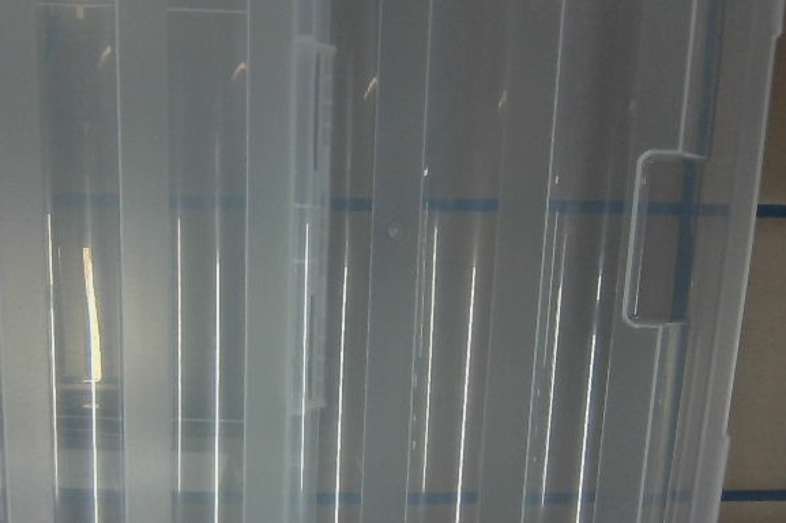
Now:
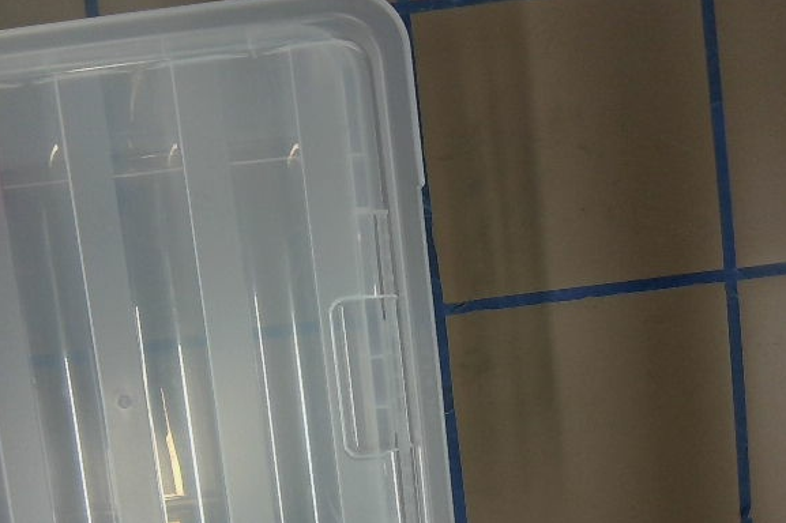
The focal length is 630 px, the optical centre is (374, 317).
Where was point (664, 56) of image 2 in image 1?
out of view
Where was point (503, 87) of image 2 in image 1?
out of view
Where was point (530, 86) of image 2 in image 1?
out of view
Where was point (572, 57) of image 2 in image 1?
out of view
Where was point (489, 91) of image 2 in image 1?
out of view
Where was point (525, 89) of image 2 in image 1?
out of view
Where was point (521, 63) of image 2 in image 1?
out of view
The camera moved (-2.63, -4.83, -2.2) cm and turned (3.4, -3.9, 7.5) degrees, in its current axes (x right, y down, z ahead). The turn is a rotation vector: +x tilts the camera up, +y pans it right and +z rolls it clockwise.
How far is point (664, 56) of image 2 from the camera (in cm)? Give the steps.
Match in image 1: out of view, so can't triangulate
Estimated depth ≈ 49.5 cm
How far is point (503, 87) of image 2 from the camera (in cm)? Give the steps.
Match in image 1: out of view, so can't triangulate
Estimated depth ≈ 49.7 cm
